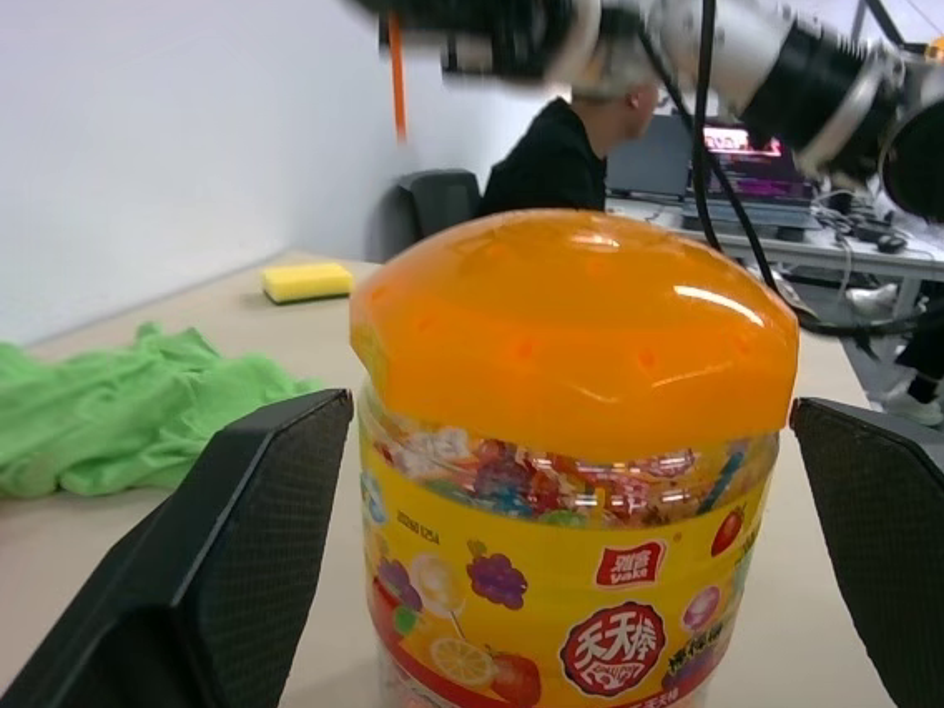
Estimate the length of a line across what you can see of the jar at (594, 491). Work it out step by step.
Actual size ≈ 12.2 cm
Edge pixels: (361, 491), (768, 491)
Apparent size = 768 − 361 = 407 px
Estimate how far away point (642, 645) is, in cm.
18.3
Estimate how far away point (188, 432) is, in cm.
42.8
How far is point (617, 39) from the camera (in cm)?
33.2
